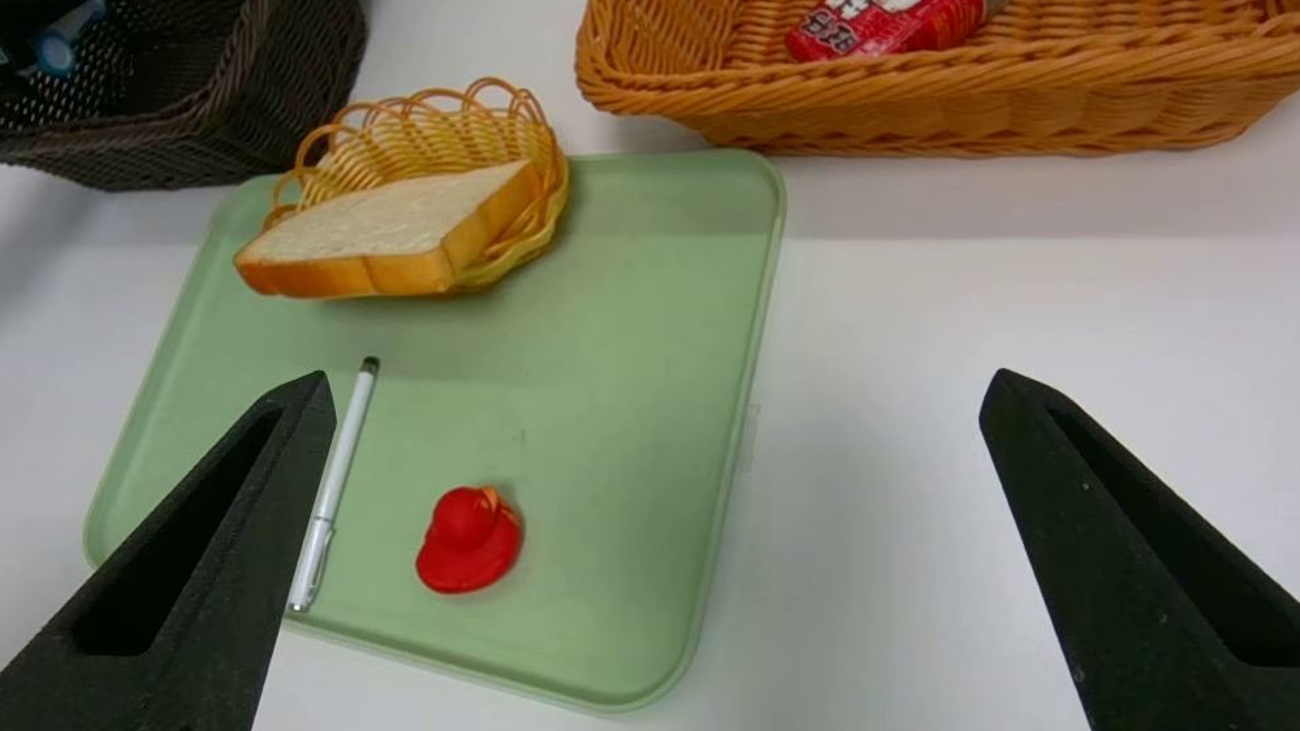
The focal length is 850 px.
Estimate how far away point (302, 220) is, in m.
0.44
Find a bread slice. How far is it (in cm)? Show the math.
Position in the image: (387, 242)
Edge pixels: (236, 266), (511, 221)
Size in pixels = √((511 - 236)² + (266 - 221)²) = 279 px
Actual size ≈ 13.3 cm
Distance from the camera = focal length · actual size / size in pixels = 850 · 13.3 / 279 = 40.5 cm
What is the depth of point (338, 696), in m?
0.40
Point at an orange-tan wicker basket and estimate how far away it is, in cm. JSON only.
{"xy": [1139, 53], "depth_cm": 26.4}
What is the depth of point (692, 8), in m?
0.41
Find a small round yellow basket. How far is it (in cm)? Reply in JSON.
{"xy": [439, 132], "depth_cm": 45.5}
